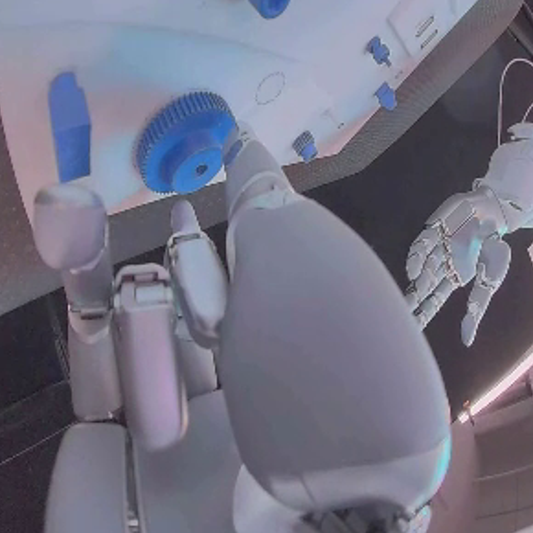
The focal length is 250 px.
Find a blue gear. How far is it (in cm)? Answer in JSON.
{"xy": [186, 144], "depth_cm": 11.5}
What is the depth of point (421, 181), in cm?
84.0
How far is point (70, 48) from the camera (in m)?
0.057
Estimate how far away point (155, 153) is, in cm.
11.2
